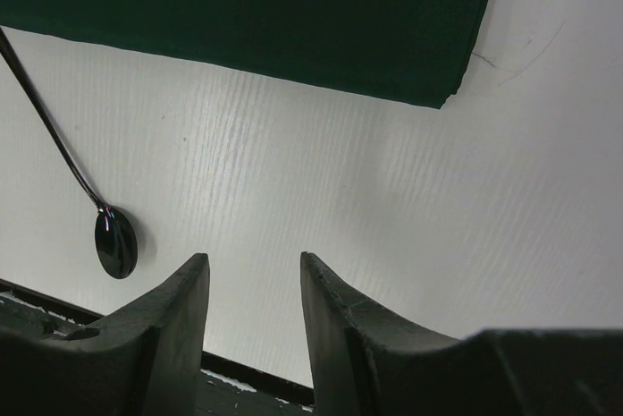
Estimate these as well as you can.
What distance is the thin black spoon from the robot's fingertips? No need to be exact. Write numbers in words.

Seventeen centimetres.

